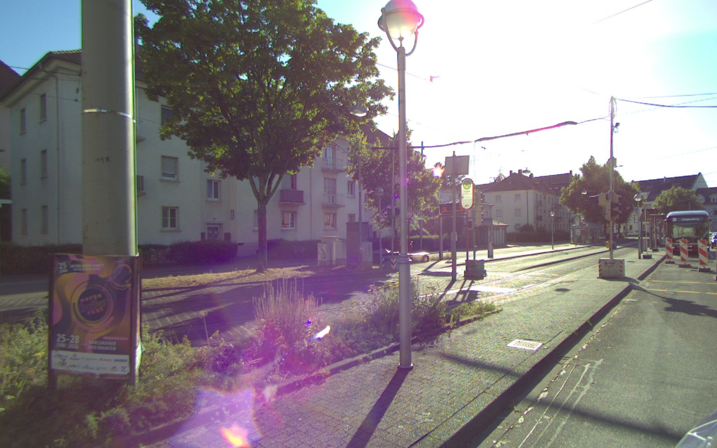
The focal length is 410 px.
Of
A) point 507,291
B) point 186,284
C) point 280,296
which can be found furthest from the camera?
point 186,284

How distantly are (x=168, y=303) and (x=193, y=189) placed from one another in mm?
17491

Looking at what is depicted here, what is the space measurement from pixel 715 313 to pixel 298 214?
91.0 ft

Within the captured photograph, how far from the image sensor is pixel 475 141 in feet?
52.5

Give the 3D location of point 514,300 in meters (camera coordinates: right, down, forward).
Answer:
(3.36, 1.58, 8.79)

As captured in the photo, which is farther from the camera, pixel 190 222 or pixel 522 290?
pixel 190 222

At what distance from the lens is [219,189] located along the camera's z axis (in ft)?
92.3

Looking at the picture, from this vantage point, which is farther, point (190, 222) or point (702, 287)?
point (190, 222)

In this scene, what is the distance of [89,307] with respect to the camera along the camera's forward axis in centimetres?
943

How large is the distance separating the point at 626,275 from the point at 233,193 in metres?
23.3

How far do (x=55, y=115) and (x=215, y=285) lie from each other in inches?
596

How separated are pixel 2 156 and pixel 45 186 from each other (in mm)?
14625

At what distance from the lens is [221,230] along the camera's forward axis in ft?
92.5

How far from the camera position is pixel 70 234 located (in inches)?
825

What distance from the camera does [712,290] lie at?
1041cm

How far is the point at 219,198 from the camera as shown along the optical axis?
28.1 meters

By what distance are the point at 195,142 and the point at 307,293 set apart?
8440 millimetres

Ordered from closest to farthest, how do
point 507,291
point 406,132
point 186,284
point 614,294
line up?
point 406,132 < point 614,294 < point 507,291 < point 186,284

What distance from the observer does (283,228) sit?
31.5 meters

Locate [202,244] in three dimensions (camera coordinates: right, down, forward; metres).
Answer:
(-8.10, 1.02, 21.74)

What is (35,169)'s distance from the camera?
77.7 ft

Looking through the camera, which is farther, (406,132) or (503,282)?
(503,282)

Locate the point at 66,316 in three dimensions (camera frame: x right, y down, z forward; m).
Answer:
(-5.67, 1.73, 8.15)
